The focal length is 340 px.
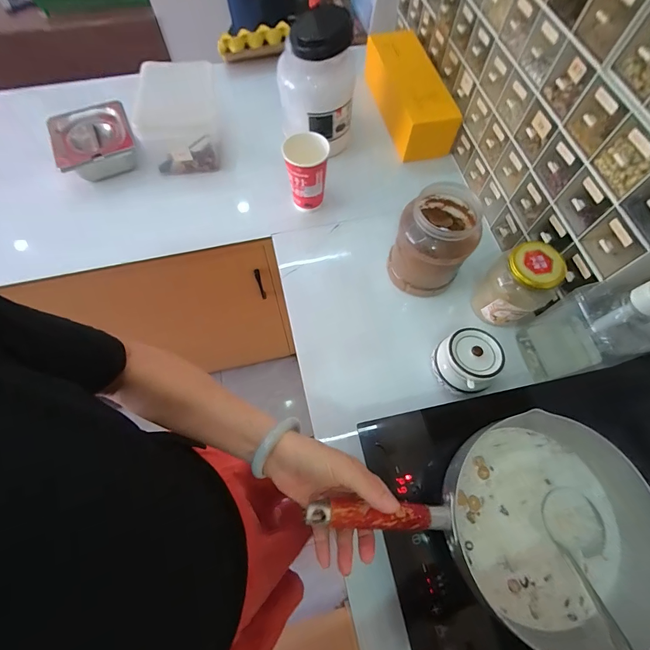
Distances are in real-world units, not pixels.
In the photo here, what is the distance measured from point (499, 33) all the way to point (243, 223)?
0.63 metres

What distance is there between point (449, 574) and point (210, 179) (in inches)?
36.20

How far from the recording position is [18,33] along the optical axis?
67.95 inches

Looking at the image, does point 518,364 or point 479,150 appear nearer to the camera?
point 518,364

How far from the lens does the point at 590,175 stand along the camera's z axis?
48.6 centimetres

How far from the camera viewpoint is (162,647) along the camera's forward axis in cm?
39.8

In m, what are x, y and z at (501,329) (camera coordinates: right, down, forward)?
(0.328, 0.009, 0.631)

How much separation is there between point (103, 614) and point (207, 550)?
0.409ft

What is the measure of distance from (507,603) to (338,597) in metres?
0.99

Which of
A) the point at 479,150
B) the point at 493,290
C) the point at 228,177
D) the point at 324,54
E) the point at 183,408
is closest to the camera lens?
the point at 183,408

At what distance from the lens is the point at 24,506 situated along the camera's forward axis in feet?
1.37

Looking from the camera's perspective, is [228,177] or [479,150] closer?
[479,150]

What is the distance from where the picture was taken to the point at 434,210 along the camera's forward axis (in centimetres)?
62.2

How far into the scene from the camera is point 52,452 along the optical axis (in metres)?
0.43

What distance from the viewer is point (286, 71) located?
68.0 centimetres

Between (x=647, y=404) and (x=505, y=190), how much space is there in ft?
1.47

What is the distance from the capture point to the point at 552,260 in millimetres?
521

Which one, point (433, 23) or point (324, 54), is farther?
point (433, 23)

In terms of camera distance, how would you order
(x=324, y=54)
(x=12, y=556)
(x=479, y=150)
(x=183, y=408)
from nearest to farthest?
(x=183, y=408)
(x=12, y=556)
(x=324, y=54)
(x=479, y=150)

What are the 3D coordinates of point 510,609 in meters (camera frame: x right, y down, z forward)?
(0.202, 0.310, 0.370)

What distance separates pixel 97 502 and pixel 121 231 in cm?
70.0

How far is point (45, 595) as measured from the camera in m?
0.40

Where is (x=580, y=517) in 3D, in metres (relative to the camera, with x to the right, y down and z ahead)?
(0.311, 0.234, 0.412)
